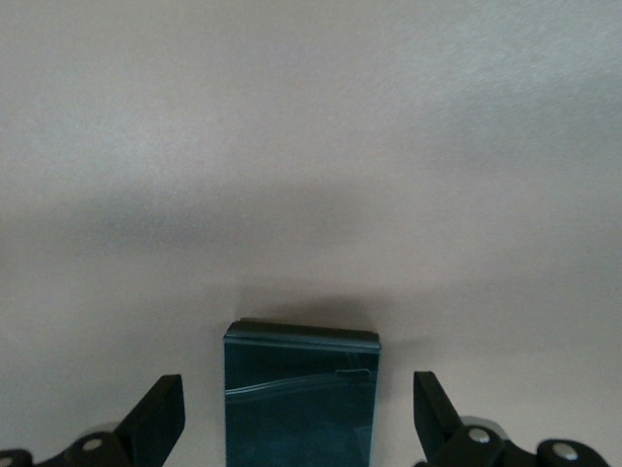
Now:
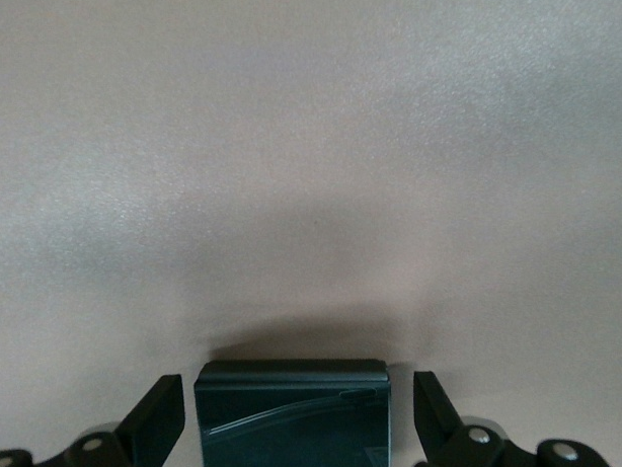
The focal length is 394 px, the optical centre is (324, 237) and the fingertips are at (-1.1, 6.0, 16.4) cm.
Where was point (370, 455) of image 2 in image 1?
[359, 434]
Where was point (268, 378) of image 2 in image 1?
[283, 340]
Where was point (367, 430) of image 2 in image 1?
[358, 409]
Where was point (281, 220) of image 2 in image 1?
[302, 208]
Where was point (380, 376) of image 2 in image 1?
[373, 344]
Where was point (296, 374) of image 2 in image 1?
[307, 337]
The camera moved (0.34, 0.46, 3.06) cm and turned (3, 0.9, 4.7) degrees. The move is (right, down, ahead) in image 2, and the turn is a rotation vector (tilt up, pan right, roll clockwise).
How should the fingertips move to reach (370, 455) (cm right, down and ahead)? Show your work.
Match in image 1: (359, 434)
Lens distortion: small
Corrected for the turn = (359, 434) rotated by (-3, -0.9, -4.7) degrees = (371, 457)
Shift in y = 457 - 455 = 2 px, too small to triangulate
Depth by eye ≈ 14.7 cm
Right of the camera = (x - centre x) × depth / focal length = (370 - 324) × 14.7 / 394 = 1.7 cm
Down from the camera = (y - centre y) × depth / focal length = (455 - 237) × 14.7 / 394 = 8.1 cm
From the fingertips = (right, down, depth) - fingertips = (1.7, 8.1, 14.7) - (-1.1, 6.0, 16.4) = (2.8, 2.1, -1.7) cm
Between the fingers? no
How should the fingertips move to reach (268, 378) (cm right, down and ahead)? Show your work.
Match in image 1: (283, 340)
Lens distortion: small
Corrected for the turn = (283, 340) rotated by (-3, -0.9, -4.7) degrees = (286, 366)
Shift in x = 286 - 268 = 18 px
Pixels from centre = 286 - 324 = -38 px
Depth = (focal length × move right - pixels from centre × move ahead) / shift = (394 × 0.34 - (-38) × 3.06) / 18 = (133.96 - (-116.28)) / 18 = 250.24 / 18 = 13.9 cm
Right of the camera = (x - centre x) × depth / focal length = (268 - 324) × 13.9 / 394 = -2.0 cm
Down from the camera = (y - centre y) × depth / focal length = (378 - 237) × 13.9 / 394 = 5.0 cm
From the fingertips = (right, down, depth) - fingertips = (-2.0, 5.0, 13.9) - (-1.1, 6.0, 16.4) = (-0.9, -1.0, -2.5) cm
Between the fingers? maybe
